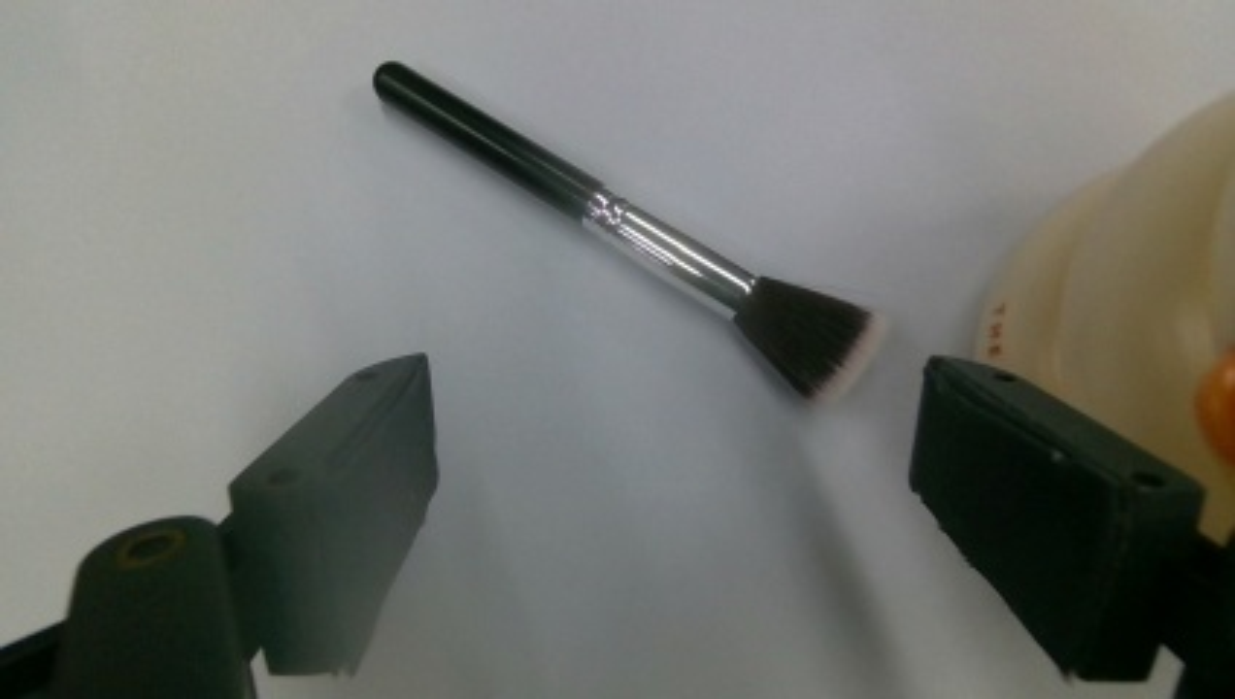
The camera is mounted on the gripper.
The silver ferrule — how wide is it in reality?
0.5 inches
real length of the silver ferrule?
1.8 inches
